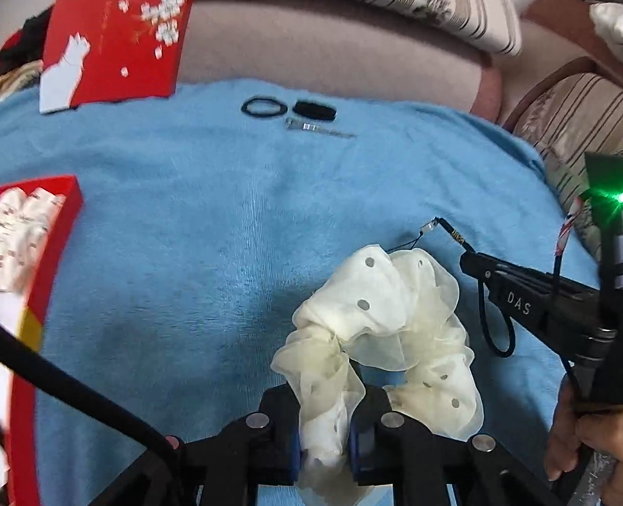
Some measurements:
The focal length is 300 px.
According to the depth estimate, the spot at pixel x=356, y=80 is 448mm from the camera.
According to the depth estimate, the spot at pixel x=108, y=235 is 187mm from the camera.
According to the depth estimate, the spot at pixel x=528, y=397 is 173mm from the camera.
